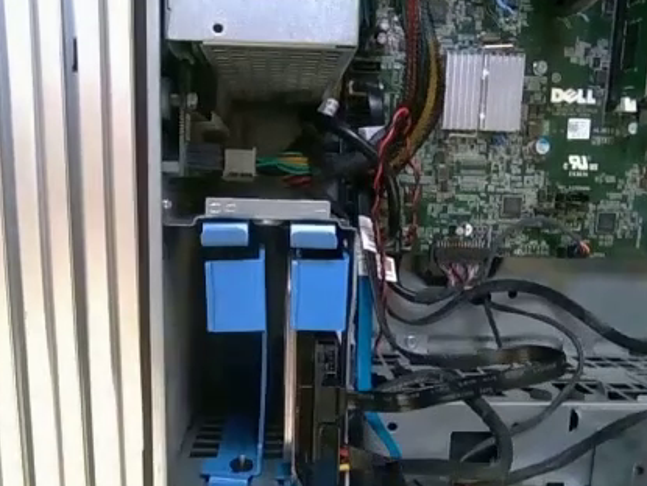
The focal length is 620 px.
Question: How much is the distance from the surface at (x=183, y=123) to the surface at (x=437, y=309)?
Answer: Roughly 21.0 centimetres.

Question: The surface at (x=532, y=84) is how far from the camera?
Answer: Looks like 36.0 centimetres.

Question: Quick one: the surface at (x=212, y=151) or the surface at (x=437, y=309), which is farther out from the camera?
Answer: It's the surface at (x=437, y=309).

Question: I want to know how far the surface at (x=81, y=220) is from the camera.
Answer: I'd estimate 36.9 centimetres.

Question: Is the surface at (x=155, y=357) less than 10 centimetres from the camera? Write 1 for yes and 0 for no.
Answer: 0

